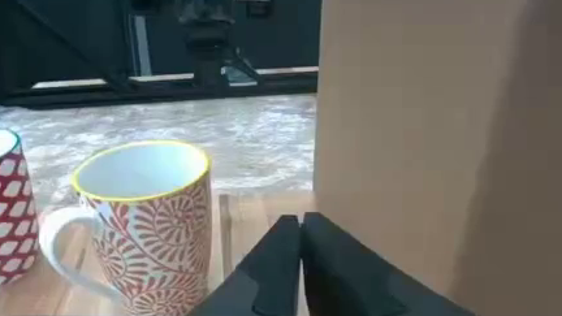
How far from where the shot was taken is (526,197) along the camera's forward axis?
0.142 metres

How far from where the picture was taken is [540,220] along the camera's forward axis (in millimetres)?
147

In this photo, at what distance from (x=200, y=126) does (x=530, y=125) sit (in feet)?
1.723

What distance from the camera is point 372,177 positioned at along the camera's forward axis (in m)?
0.248

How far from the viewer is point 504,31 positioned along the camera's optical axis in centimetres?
12.5

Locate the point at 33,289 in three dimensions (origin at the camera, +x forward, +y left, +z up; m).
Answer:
(0.321, 0.193, -0.102)

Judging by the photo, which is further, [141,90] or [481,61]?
[141,90]

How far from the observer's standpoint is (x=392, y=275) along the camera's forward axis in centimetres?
7.3

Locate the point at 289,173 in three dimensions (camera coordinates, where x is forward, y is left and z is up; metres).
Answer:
(0.488, -0.009, -0.018)

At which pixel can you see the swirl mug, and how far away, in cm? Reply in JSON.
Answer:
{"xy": [150, 226], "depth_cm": 24.5}

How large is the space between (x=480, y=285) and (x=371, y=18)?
0.487 ft

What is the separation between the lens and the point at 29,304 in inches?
12.03

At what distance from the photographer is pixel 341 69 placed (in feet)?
1.009

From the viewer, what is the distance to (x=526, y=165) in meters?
0.137

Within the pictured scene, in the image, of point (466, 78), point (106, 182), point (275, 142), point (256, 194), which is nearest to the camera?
point (466, 78)

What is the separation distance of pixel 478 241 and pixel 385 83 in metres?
0.098

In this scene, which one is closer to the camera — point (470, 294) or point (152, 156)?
point (470, 294)

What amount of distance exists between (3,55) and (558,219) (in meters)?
0.816
